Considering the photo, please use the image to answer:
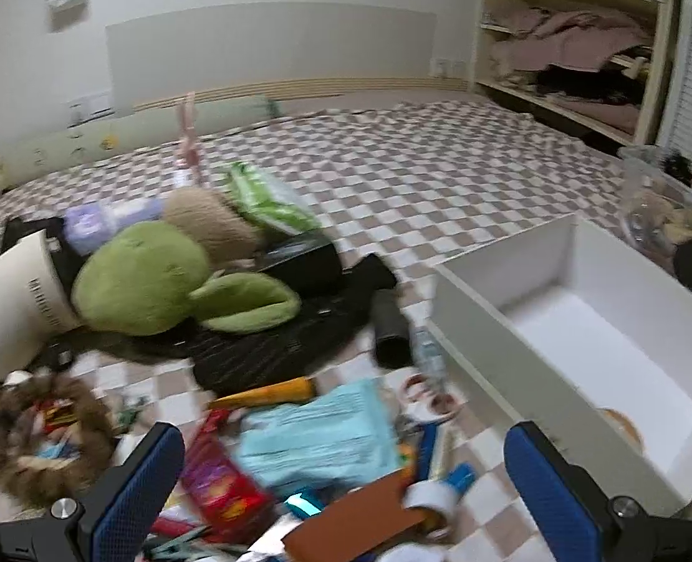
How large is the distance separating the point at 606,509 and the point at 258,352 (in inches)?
13.71

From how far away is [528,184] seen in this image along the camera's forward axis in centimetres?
80.0

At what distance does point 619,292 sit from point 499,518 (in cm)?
33.3

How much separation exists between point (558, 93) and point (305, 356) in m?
1.39

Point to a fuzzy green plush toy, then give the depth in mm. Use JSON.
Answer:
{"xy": [144, 275], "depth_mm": 371}

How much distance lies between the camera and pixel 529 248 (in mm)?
426

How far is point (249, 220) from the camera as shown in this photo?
1.616 feet

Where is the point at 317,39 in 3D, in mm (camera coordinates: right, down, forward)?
(-92, -827, 1120)

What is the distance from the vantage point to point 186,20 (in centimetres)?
89.8

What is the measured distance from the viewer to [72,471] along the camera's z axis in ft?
0.72

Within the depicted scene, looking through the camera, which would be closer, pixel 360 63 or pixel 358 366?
pixel 358 366

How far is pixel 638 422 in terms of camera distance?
315 mm

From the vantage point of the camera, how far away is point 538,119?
49.49 inches

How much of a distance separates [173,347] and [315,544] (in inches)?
10.74

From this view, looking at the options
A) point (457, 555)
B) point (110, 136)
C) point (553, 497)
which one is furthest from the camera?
point (110, 136)

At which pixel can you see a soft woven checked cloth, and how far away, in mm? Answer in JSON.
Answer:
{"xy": [406, 181], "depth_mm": 764}

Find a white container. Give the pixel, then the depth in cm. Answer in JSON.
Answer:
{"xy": [487, 325], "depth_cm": 30.6}

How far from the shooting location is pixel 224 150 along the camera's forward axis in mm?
914

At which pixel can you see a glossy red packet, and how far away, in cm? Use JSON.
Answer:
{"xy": [219, 488], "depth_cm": 25.4}

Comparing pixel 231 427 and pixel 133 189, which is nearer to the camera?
pixel 231 427

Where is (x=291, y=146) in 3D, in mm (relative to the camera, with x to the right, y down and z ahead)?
(-135, -341, 918)
